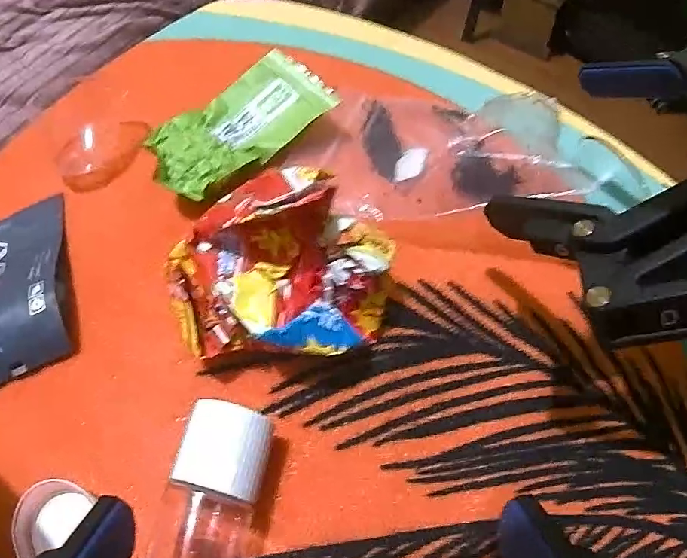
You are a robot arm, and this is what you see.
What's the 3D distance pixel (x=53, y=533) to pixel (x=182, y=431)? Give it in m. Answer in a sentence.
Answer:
It's about 0.067 m.
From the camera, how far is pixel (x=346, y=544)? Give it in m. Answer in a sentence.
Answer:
I'd estimate 0.137 m.
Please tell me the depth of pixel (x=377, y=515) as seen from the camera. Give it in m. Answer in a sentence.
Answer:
That's 0.143 m.
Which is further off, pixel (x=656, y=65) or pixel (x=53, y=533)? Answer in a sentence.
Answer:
I think pixel (x=656, y=65).
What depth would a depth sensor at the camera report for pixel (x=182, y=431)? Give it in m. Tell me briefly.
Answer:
Looks like 0.154 m.
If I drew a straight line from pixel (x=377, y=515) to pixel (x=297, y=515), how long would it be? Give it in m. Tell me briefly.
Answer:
Best guess: 0.028 m.
